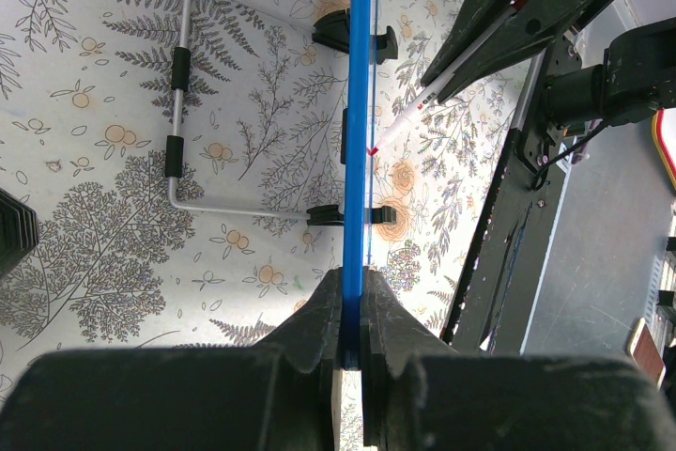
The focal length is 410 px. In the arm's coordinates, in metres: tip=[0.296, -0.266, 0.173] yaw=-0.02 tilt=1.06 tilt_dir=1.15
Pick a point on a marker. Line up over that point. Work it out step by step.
Marker: at (407, 117)
Where the gripper would land: (226, 267)
Error right in the picture ≈ 0.094 m
Error up in the picture ≈ 0.102 m
Picture right, in the arm's axes = (cos(yaw), sin(yaw)) = (cos(-0.02), sin(-0.02)) = (1.000, -0.020)
Picture up, in the arm's axes = (-sin(yaw), cos(yaw)) = (0.020, 1.000)
Move = error right * picture right + error up * picture up = 0.094 * (1.000, -0.020) + 0.102 * (0.020, 1.000) = (0.096, 0.100) m
New position = tip + move = (0.296, -0.266) + (0.096, 0.100) = (0.392, -0.166) m
Distance to move = sqrt(0.096^2 + 0.100^2) = 0.139 m
Already lined up (within 0.02 m)? 0.139 >= 0.02, so no
